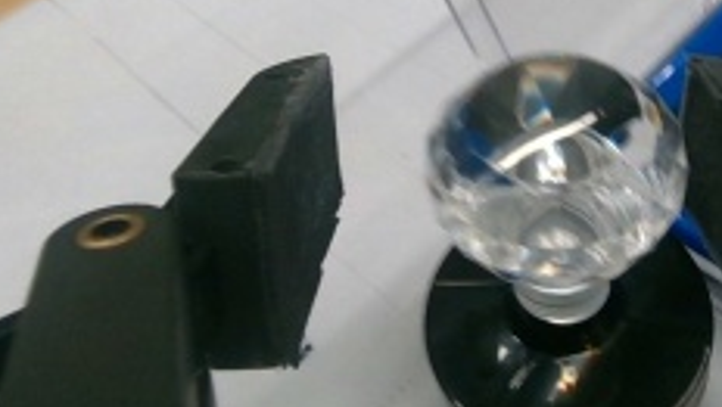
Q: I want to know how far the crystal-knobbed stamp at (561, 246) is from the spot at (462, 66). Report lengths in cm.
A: Measured in 3D, the distance from the crystal-knobbed stamp at (561, 246) to the spot at (462, 66) is 12.7 centimetres.
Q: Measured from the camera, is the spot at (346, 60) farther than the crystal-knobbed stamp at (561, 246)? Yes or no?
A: Yes
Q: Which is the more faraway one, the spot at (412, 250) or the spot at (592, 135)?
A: When the spot at (412, 250) and the spot at (592, 135) are compared by camera distance, the farther is the spot at (412, 250).
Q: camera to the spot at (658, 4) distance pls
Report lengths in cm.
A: The distance between the lens and the spot at (658, 4) is 18.7 centimetres.
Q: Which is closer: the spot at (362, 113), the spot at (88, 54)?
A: Between the spot at (362, 113) and the spot at (88, 54), the one that comes first in depth is the spot at (362, 113).
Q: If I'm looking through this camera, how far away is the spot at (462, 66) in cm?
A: The range from the camera to the spot at (462, 66) is 19.6 centimetres.
